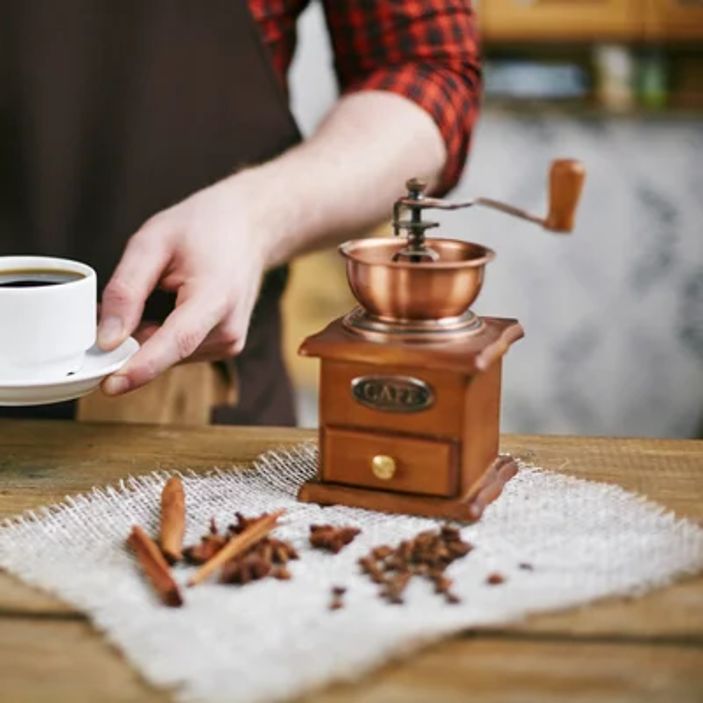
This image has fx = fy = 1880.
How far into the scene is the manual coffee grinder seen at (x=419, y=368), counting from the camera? About 107.3 cm
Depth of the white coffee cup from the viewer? About 112.5 cm
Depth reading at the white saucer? About 111.0 cm
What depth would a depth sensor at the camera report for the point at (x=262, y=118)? About 148.8 cm
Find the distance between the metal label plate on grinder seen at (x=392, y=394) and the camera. About 109.0 cm
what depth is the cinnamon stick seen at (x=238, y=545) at About 102.2 cm
